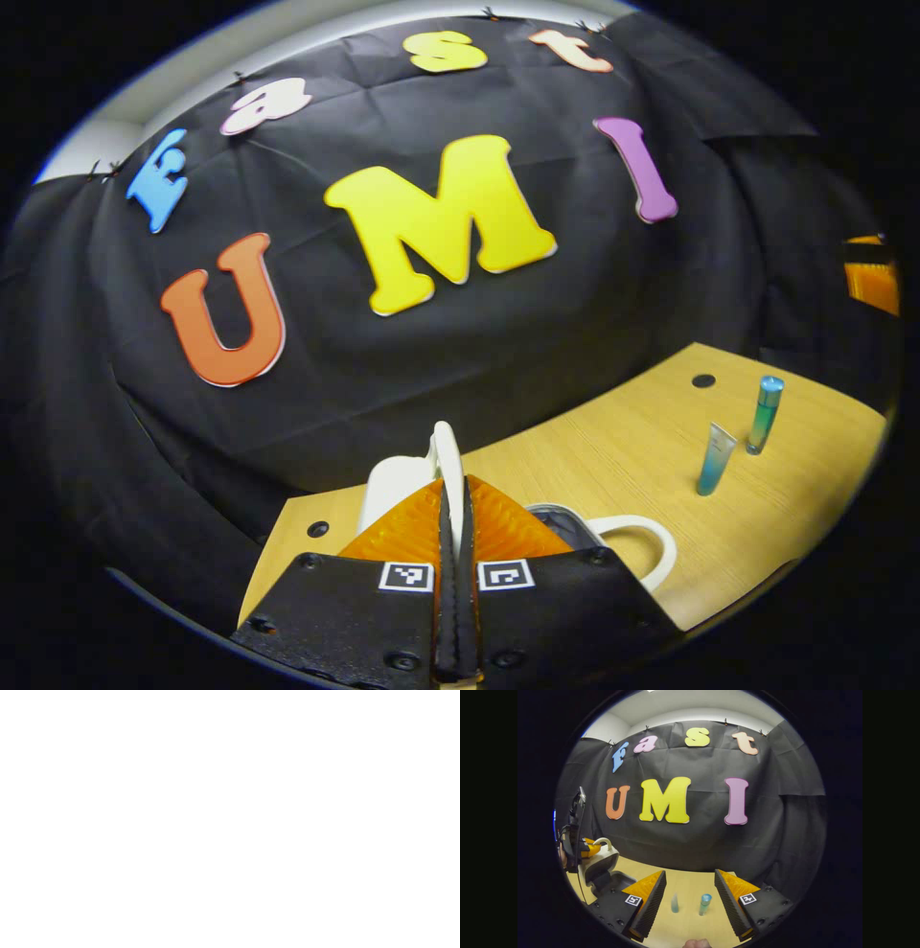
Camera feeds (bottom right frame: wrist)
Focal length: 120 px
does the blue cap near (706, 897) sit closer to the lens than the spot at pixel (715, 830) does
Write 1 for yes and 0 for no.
1
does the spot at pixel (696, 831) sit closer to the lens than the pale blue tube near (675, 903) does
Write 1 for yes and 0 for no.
0
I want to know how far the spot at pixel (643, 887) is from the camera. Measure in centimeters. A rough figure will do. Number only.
10
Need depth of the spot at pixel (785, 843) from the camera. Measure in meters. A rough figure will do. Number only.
0.67
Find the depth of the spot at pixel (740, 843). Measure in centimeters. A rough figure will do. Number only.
73
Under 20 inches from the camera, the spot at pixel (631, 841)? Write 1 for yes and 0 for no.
0
